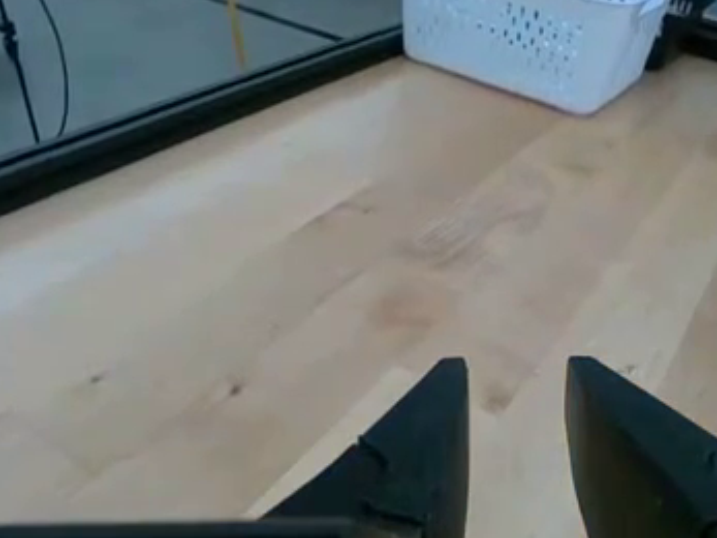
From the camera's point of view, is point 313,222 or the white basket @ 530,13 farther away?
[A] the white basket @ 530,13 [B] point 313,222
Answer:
[A]
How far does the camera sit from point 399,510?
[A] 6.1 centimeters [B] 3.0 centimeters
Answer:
[A]
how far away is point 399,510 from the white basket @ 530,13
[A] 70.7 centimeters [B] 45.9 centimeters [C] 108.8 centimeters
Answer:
[B]
